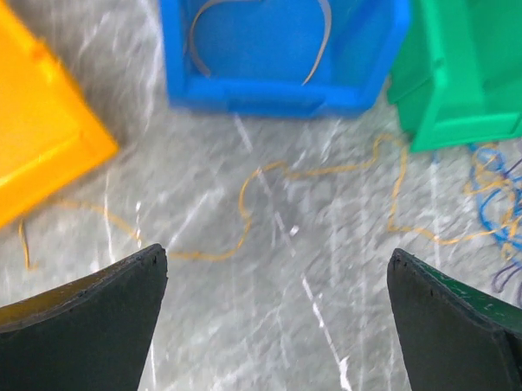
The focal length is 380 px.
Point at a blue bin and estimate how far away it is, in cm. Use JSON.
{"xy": [256, 36], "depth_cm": 32.2}
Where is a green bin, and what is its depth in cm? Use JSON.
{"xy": [475, 73], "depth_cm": 37.5}
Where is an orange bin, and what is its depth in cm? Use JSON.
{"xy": [19, 137], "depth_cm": 27.3}
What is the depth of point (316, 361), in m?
0.320
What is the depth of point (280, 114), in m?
0.301
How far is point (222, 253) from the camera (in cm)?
30.7
